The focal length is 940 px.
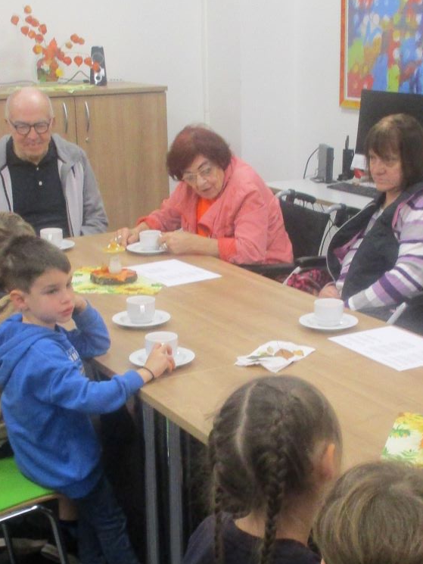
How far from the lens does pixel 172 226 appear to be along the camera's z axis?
152 inches

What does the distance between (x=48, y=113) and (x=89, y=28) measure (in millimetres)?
2254

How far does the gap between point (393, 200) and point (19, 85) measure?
3.01 meters

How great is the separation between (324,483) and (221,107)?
493 centimetres

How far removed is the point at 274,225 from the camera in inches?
141

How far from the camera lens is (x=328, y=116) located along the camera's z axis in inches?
230

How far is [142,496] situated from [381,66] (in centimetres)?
328

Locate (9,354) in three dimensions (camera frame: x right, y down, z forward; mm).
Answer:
(-461, 167, 2167)

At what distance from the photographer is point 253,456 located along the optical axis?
1.31m

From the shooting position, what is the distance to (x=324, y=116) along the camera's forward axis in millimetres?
5863

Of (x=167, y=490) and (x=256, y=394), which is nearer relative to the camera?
(x=256, y=394)

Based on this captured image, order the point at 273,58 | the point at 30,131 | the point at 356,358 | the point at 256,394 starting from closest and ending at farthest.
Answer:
the point at 256,394 < the point at 356,358 < the point at 30,131 < the point at 273,58

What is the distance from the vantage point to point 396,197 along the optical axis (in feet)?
9.95

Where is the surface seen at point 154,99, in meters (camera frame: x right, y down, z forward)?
(-0.32, -1.04, 5.50)

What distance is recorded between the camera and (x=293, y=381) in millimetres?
1402

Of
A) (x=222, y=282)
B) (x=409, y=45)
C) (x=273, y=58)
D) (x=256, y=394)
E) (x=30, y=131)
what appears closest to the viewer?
(x=256, y=394)

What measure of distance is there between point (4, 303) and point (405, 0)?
11.3 feet

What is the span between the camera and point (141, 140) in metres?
5.52

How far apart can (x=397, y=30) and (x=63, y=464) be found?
144 inches

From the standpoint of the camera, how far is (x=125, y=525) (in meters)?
2.55

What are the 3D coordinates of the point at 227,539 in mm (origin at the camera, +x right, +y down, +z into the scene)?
(23, 363, 1313)

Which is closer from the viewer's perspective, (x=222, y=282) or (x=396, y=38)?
(x=222, y=282)

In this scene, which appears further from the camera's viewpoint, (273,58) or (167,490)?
(273,58)
